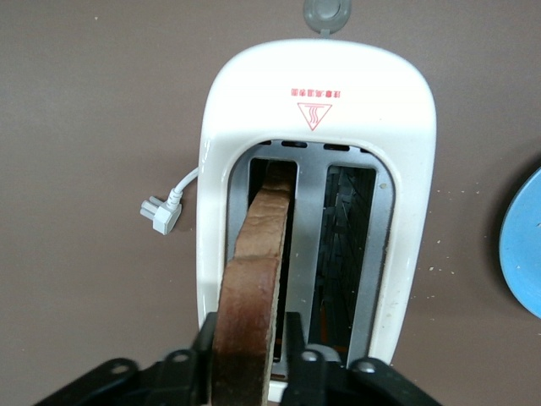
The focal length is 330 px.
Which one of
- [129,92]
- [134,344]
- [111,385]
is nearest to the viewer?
[111,385]

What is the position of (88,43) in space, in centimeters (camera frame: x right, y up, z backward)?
(-18.3, 16.1, -32.0)

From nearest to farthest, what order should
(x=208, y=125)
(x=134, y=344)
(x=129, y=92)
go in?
1. (x=208, y=125)
2. (x=129, y=92)
3. (x=134, y=344)

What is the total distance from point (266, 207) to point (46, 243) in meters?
0.347

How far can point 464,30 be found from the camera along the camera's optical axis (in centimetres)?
28.4

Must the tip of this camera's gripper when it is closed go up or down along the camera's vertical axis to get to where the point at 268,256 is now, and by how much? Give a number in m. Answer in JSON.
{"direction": "up", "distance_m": 0.042}

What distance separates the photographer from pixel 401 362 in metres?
0.377

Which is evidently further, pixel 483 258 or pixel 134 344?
pixel 134 344

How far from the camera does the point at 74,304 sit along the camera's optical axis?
0.403 metres

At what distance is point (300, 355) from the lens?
0.118m

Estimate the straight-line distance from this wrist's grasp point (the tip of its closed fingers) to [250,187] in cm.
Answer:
7.5

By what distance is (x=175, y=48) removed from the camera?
313 mm

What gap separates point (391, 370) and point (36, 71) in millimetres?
409

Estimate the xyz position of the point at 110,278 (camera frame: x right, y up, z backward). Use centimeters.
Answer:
(-19.5, -8.6, -38.8)

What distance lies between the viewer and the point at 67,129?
1.133 ft

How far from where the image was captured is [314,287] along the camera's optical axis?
0.194 m

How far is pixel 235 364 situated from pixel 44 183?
0.359 m

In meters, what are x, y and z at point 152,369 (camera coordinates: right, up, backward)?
(-0.044, -0.060, -0.119)

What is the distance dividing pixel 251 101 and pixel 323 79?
0.036 m

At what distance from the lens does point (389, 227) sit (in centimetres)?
17.4

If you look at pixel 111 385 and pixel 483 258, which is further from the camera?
pixel 483 258

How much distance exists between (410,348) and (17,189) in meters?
0.484

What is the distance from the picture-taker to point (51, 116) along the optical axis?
0.343 metres

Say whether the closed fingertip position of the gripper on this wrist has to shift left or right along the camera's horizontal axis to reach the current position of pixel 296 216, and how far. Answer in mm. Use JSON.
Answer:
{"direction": "right", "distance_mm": 23}

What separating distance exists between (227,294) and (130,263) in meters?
0.305

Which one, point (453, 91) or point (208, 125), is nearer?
point (208, 125)

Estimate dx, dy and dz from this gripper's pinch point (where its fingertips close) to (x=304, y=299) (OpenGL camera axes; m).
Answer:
(0.029, 0.007, -0.031)
